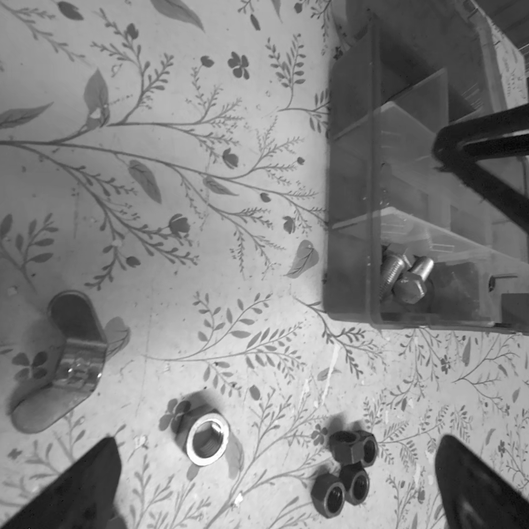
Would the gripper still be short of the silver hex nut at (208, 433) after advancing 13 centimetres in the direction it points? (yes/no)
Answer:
No.
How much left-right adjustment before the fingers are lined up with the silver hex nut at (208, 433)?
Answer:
Roughly 3.5 centimetres left.
